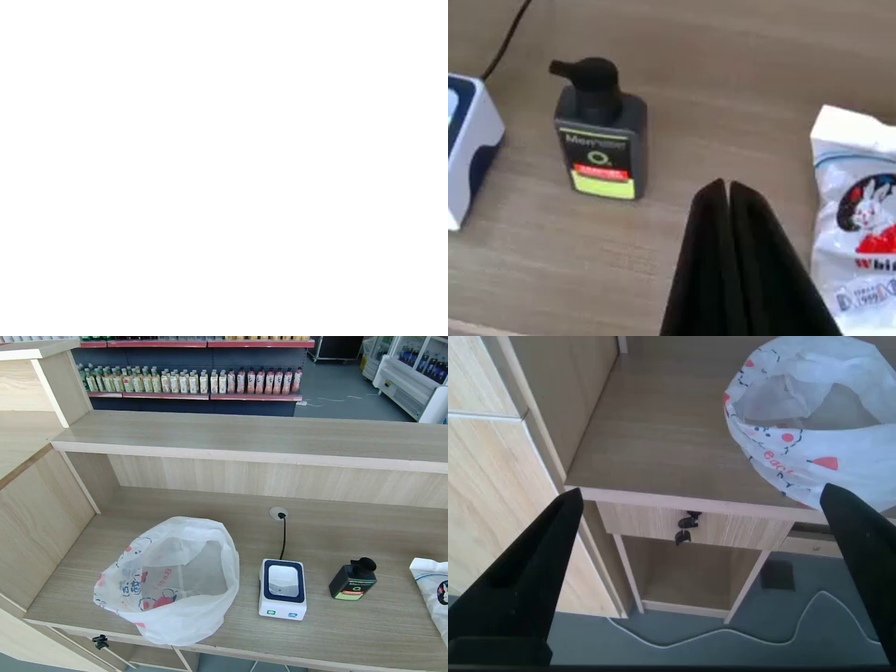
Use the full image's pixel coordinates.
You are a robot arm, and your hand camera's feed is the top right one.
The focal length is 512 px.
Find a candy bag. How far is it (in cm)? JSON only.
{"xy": [894, 235], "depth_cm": 41.4}
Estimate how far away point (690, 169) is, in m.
0.47
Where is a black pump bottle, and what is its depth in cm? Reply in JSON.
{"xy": [601, 143], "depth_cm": 37.4}
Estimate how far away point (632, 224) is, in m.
0.44
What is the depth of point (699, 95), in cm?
51.5
